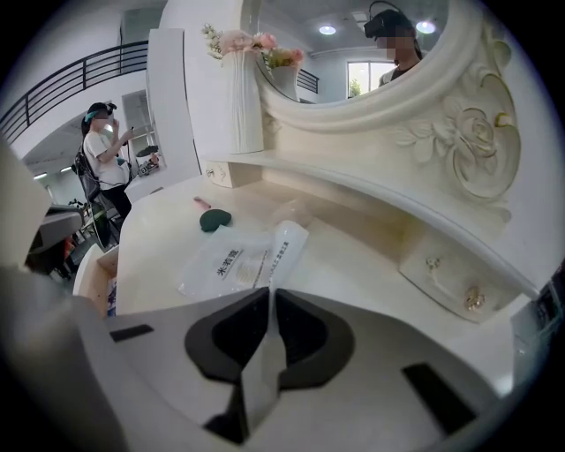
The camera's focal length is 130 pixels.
Which one is less deep in the scene, pixel (277,164) or pixel (213,281)?
pixel (213,281)
Camera distance of pixel (383,302), in millimetres?
104 mm
How far into the scene is pixel (219,199), counting from the camera, in millimetres?
296 mm
Can you measure pixel (383,302) to pixel (219,199), in millimetres?
339 mm
Based on this photo, what's the distance between pixel (374,211) and pixel (277,164), in millimetres?
190 mm
Let me know the depth of pixel (387,169). In millimetres, please.
166 mm
how far away is pixel (374,211) from the camera in this shot
In millimetres, please.
209 mm
